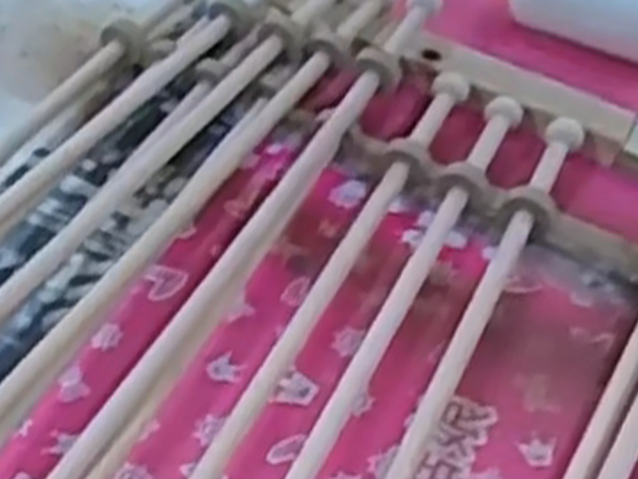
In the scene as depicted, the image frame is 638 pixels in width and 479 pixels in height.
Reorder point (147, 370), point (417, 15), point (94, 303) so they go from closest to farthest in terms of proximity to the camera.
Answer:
point (147, 370), point (94, 303), point (417, 15)

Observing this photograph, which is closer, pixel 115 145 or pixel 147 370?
pixel 147 370

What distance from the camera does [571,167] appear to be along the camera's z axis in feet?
2.164

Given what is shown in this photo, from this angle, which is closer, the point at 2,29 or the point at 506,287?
the point at 506,287

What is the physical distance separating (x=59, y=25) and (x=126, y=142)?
0.103 meters

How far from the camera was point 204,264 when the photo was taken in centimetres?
60.2

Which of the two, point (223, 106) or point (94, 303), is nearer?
point (94, 303)

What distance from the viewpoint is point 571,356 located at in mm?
581

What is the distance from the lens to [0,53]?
68.6cm

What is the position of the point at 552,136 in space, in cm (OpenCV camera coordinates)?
(11.8, -5.2, 66.3)

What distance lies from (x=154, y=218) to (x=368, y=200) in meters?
0.107

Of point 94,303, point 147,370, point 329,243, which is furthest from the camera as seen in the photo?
point 329,243

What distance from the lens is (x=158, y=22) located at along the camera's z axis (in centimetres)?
70.4

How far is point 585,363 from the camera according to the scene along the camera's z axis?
0.578m

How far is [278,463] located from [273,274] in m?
0.107

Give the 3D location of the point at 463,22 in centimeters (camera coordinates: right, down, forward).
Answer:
(8.4, -12.7, 75.5)

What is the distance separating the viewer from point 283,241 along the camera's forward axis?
0.609 m

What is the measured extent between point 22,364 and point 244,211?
150mm

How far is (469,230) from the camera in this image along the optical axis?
2.067ft

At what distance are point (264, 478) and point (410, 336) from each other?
0.102 meters

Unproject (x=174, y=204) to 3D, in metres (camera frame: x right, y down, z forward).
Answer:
(-0.072, -0.018, 0.622)

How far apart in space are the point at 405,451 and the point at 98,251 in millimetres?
173

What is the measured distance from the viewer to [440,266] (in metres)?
0.603
